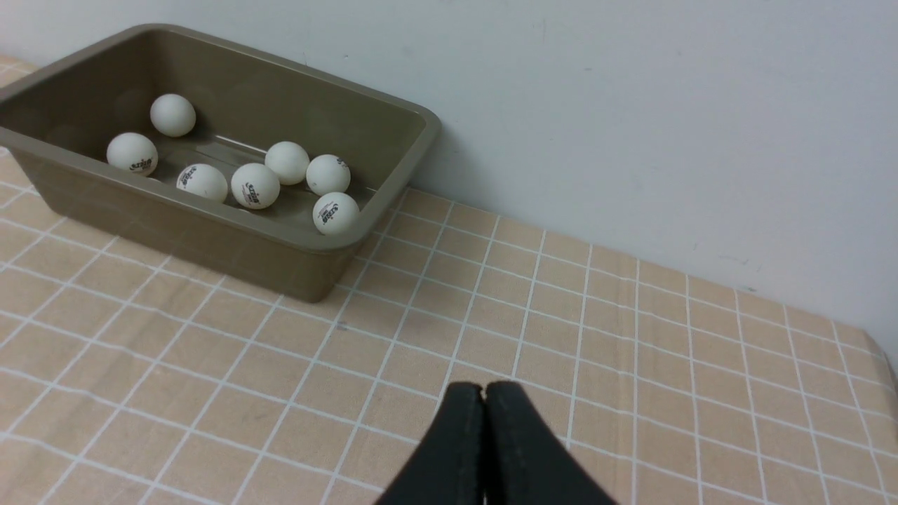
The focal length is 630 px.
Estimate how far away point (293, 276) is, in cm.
46.8
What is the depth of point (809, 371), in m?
0.555
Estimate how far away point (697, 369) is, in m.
0.529
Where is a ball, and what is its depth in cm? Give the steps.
Pixel: (254, 181)
Endpoints: (231, 186), (279, 186)
Span in the image = 279 - 231 = 48 px
Real span ~ 4.0 cm
Depth = focal length * real span / span in the image = 630 * 4.0 / 48 = 52.5 cm
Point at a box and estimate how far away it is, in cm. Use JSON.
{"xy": [266, 100], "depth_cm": 60.7}
